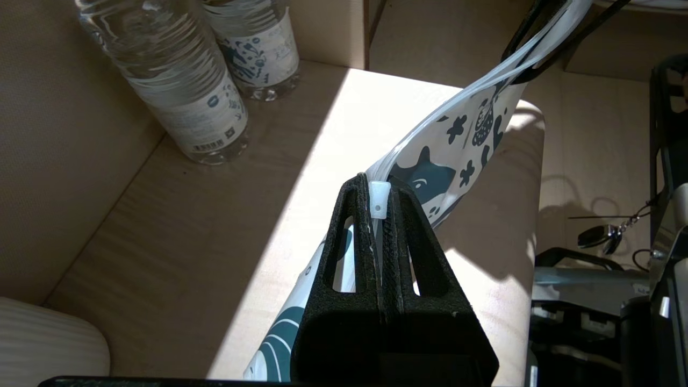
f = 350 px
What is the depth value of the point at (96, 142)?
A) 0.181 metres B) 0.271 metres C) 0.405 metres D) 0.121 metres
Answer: B)
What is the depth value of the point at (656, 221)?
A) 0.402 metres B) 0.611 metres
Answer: A)
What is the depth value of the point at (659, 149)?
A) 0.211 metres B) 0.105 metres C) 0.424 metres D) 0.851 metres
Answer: C)
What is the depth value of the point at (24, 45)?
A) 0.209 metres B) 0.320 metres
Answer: A)
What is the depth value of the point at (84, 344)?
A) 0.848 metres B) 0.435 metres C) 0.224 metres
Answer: C)
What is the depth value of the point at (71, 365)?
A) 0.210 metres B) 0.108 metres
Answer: A)
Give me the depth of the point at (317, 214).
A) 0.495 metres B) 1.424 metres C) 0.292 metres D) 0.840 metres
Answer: C)
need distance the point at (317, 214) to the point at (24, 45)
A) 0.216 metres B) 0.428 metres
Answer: A)
